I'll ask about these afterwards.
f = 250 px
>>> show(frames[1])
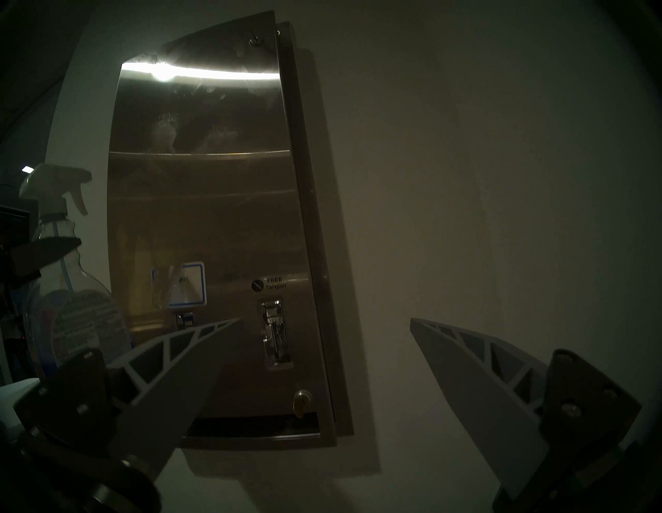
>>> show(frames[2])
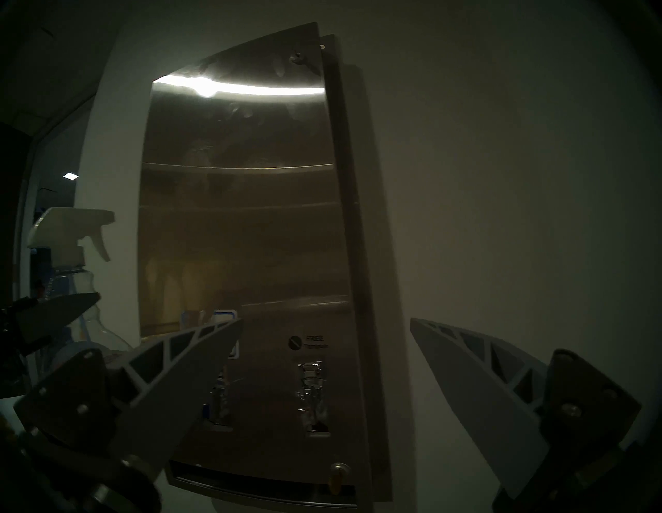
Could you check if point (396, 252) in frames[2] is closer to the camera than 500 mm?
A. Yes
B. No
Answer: A
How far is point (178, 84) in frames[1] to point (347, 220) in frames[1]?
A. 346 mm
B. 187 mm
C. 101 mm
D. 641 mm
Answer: A
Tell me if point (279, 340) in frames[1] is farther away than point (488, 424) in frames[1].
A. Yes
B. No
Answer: A
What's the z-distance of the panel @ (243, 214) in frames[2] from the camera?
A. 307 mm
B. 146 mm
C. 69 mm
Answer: A
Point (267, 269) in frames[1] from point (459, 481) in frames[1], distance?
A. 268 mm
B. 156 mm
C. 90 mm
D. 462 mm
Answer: D
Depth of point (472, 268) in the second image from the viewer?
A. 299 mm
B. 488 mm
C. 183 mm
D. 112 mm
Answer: A
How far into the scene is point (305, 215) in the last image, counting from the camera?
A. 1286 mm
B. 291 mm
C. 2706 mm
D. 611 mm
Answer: B
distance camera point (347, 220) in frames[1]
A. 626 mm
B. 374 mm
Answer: B
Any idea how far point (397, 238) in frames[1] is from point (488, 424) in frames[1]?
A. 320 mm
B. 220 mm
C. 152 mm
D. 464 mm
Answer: A
